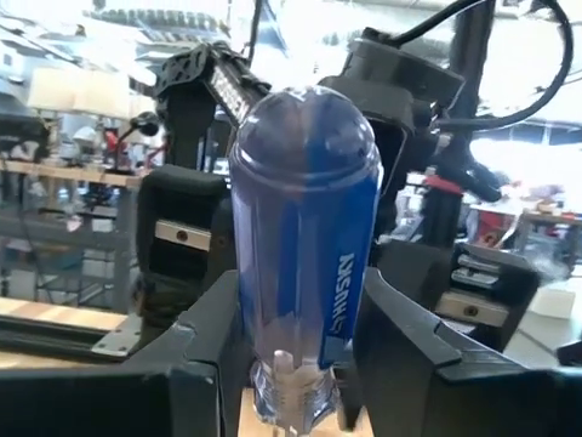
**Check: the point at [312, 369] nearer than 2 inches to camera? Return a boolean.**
false

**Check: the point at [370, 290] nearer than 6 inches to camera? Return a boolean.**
true

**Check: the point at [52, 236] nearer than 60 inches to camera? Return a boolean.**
false

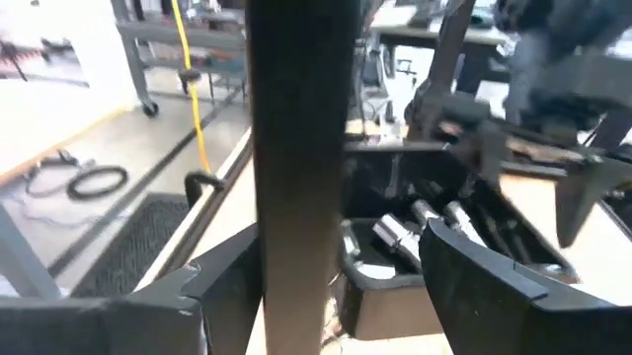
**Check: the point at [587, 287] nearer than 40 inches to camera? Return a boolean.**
true

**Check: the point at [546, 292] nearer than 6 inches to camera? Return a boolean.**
true

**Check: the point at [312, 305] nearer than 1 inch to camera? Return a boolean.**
false

